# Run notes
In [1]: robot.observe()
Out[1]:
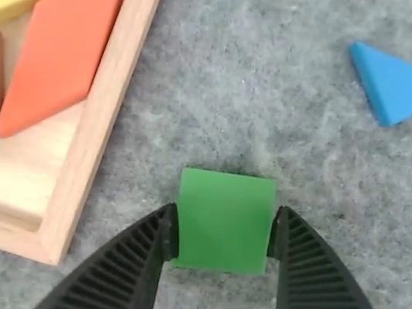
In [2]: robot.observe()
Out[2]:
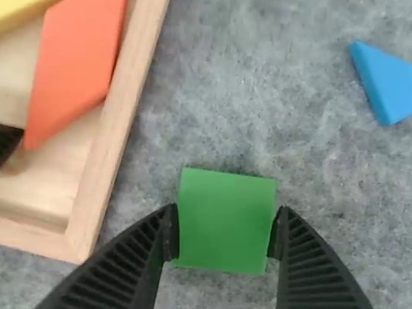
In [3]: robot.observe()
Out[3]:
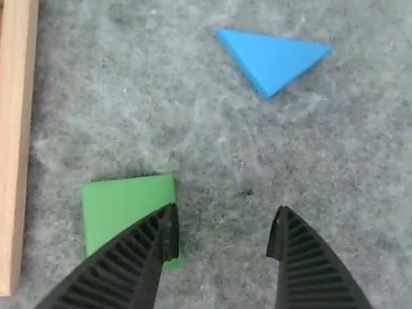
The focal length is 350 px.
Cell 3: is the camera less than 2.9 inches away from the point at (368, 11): No
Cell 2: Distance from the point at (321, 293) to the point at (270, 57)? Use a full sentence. The point at (270, 57) and the point at (321, 293) are 3.6 inches apart.
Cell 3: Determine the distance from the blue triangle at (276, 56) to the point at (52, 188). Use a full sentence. The actual distance between the blue triangle at (276, 56) and the point at (52, 188) is close to 4.2 inches.
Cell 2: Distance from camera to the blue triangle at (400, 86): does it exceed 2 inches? Yes
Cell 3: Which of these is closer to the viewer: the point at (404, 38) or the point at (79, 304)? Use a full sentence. Between the point at (404, 38) and the point at (79, 304), the one more in the foreground is the point at (79, 304).
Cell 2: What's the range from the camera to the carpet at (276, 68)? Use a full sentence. From the lens, the carpet at (276, 68) is about 5.6 inches away.
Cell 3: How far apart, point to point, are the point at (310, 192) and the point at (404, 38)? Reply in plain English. Straight-line distance, the point at (310, 192) to the point at (404, 38): 3.1 inches.
